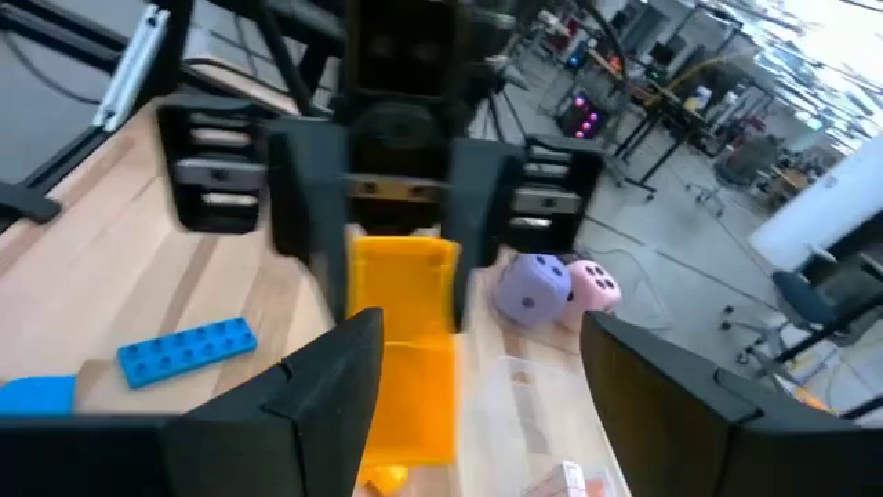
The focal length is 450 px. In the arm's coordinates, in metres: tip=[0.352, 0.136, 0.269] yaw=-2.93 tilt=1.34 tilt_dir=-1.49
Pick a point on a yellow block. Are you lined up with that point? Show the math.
Yellow block: pixel (403, 267)
Where the gripper would land if it went straight down: (417, 405)
Error right in the picture ~ -0.017 m
Error up in the picture ~ 0.028 m
Picture right, in the arm's axes = (cos(yaw), sin(yaw)) = (cos(-2.93), sin(-2.93)) = (-0.978, -0.210)
Picture up, in the arm's axes = (-sin(yaw), cos(yaw)) = (0.210, -0.978)
Move = error right * picture right + error up * picture up = -0.017 * (-0.978, -0.210) + 0.028 * (0.210, -0.978) = (0.023, -0.024) m
Target = tip + move = (0.352, 0.136) + (0.023, -0.024) = (0.375, 0.112) m
Length of the move = sqrt(0.023**2 + (-0.024)**2) = 0.033 m
Lined up (within 0.02 m)? 0.033 >= 0.02, so no
